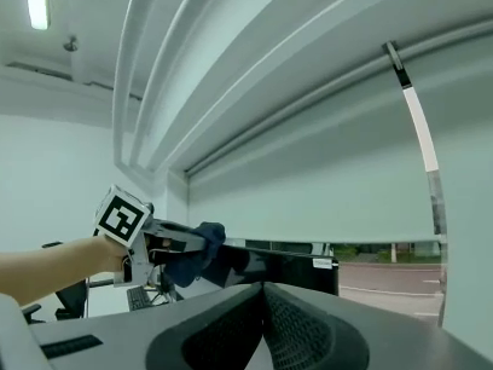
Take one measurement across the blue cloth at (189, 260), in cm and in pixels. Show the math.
True span ≈ 14.1 cm
Endpoints: (173, 280), (220, 223)
Span in the image = sqrt((220 - 173)^2 + (280 - 223)^2) = 74 px
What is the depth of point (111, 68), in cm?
173.2
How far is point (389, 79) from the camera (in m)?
0.483
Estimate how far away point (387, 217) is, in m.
0.489
